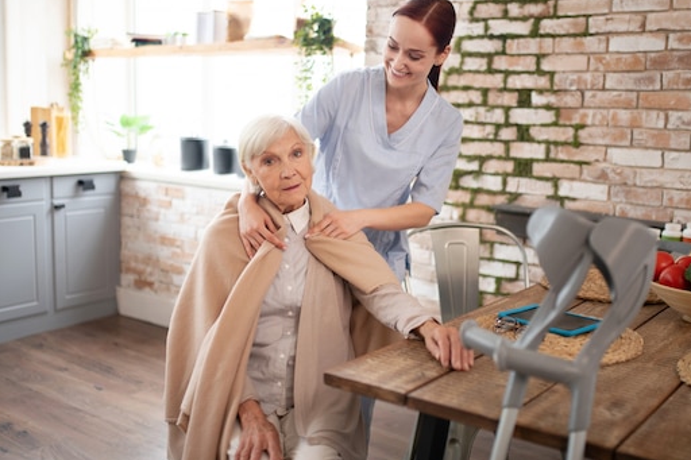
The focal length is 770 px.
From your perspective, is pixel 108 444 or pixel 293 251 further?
pixel 108 444

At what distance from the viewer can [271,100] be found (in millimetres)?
4357

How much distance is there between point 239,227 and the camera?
188cm

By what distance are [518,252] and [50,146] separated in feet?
9.42

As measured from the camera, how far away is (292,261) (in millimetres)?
1889

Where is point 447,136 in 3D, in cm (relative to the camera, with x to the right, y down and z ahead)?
(30, -28, 229)

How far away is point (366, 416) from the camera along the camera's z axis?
217cm

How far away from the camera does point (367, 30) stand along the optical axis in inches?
137

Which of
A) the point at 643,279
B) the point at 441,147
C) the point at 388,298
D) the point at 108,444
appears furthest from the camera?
the point at 108,444

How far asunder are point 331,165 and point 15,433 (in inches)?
63.8

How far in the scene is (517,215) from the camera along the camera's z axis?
10.4ft

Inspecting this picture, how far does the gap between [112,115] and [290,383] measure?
11.4ft

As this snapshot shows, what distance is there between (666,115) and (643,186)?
0.92 ft

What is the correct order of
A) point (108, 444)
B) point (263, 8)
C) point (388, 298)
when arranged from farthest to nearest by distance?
1. point (263, 8)
2. point (108, 444)
3. point (388, 298)

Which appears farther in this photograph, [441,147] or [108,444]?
[108,444]

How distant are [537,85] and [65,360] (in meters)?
2.52

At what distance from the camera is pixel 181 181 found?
419 centimetres

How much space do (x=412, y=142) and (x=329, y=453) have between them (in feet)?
3.16

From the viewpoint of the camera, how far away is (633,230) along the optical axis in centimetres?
97

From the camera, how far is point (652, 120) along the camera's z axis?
2905mm

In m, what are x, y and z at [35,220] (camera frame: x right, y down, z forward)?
(-1.60, -0.05, 4.01)

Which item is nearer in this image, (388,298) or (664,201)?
(388,298)

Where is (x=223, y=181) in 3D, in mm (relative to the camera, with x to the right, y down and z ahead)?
(-635, -253, 4018)
